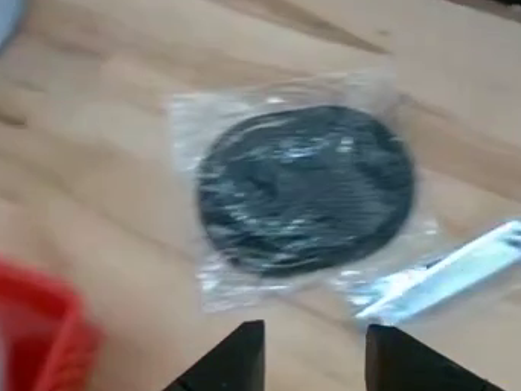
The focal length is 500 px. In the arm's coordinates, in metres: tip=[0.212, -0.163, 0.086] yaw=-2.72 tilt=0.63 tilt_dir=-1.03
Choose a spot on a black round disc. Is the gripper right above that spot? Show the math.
Black round disc: pixel (306, 169)
Where the gripper would land: (314, 361)
Offset right in the image ≈ -0.002 m
Offset up in the image ≈ 0.083 m
Image right, in the arm's axes = (cos(yaw), sin(yaw)) = (cos(-2.72), sin(-2.72)) = (-0.912, -0.409)
Image up, in the arm's axes = (-sin(yaw), cos(yaw)) = (0.409, -0.912)
Move = offset right × image right + offset up × image up = -0.002 × (-0.912, -0.409) + 0.083 × (0.409, -0.912) = (0.036, -0.075) m
Target = tip + move = (0.212, -0.163) + (0.036, -0.075) = (0.248, -0.238) m
Length of the move = √(0.036² + (-0.075)²) = 0.083 m
Lined up (within 0.02 m)? 0.083 ≥ 0.02, so no
